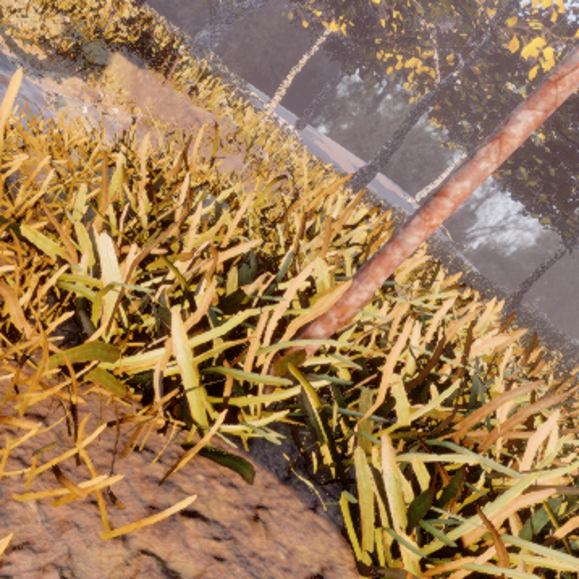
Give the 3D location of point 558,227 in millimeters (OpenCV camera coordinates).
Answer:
(17711, -4301, 36723)

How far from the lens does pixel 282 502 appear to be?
306cm

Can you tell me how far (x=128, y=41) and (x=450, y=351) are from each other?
12.7 meters

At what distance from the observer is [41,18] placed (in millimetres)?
11603

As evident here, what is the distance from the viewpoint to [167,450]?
2840mm

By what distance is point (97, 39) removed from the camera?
12.6 meters

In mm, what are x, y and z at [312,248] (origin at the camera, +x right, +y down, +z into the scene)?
(211, -440, 5392)

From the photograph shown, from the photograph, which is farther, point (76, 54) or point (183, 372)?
point (76, 54)

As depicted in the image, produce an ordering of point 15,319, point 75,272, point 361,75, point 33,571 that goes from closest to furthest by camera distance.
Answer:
point 33,571 → point 15,319 → point 75,272 → point 361,75

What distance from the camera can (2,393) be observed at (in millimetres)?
2412

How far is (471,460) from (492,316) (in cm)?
473

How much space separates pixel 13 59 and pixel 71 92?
1490 mm

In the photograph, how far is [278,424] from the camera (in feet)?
12.2

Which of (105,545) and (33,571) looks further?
(105,545)

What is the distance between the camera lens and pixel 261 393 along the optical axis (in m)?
3.30

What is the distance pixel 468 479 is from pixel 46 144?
15.5 ft

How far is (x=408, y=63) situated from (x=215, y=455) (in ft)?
167

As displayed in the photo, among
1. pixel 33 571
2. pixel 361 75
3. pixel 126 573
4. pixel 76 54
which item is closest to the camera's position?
pixel 33 571

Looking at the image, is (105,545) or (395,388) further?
(395,388)

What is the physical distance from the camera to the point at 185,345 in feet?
8.95

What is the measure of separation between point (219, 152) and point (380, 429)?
11.5m

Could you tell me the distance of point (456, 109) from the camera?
143ft

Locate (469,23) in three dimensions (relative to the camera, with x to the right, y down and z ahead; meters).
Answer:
(13.62, -20.60, 40.70)
